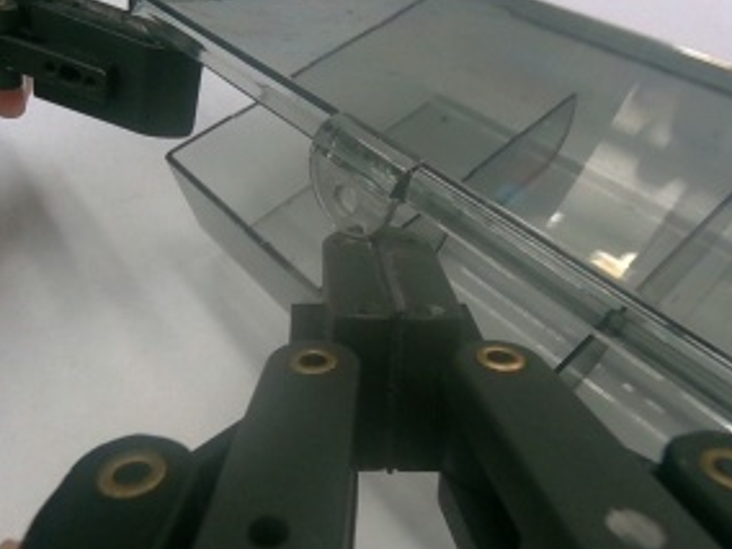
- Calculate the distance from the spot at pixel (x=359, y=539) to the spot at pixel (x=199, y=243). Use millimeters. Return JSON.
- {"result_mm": 119}
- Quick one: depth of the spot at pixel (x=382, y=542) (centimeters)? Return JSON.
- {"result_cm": 14}
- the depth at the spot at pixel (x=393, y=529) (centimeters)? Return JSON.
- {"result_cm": 14}
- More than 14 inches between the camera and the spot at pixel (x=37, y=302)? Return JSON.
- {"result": false}
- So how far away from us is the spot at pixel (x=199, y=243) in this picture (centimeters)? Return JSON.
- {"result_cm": 21}
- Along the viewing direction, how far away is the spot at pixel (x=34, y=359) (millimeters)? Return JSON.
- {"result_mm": 181}
